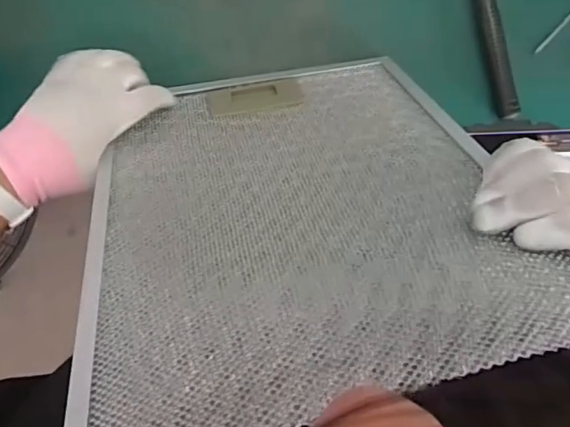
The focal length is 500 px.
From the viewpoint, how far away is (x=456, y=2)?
0.494 meters

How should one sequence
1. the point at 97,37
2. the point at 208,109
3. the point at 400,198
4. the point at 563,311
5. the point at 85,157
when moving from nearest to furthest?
the point at 563,311, the point at 400,198, the point at 85,157, the point at 208,109, the point at 97,37

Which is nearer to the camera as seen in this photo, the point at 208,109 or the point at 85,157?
the point at 85,157

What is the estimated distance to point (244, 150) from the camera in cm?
40.1

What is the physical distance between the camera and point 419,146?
377 millimetres

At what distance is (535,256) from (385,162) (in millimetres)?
123

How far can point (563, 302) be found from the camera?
256 millimetres

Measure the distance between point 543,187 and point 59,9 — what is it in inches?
17.84

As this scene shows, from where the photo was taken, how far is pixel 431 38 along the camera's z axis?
510 mm

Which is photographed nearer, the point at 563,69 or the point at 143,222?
the point at 143,222

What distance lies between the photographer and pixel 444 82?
52.2 centimetres

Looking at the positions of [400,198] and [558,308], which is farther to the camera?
[400,198]

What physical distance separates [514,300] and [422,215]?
8.1cm

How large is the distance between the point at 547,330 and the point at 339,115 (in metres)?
0.242

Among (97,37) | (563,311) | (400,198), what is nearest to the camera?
(563,311)

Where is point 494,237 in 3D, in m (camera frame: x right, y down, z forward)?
(0.123, 0.013, 0.300)

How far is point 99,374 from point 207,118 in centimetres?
24.0

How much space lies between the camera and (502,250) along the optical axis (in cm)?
29.1

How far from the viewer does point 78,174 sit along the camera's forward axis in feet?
1.278

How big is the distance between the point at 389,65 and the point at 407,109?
8.8 centimetres

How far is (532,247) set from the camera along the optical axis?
28.3 cm

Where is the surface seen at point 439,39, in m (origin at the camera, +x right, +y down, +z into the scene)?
(0.160, -0.182, 0.509)

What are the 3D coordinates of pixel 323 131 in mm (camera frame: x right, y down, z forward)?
(32, -69, 411)
